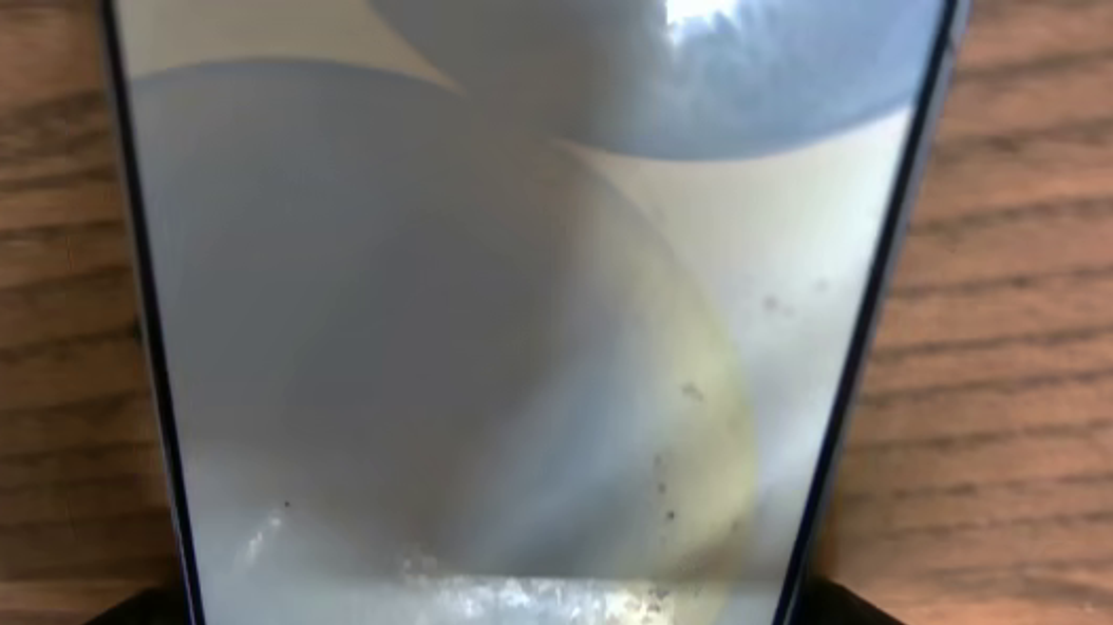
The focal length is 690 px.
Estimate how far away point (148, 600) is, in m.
0.081
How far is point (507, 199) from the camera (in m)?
0.070
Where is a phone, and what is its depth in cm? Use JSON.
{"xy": [520, 218], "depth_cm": 7.0}
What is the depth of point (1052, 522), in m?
0.090
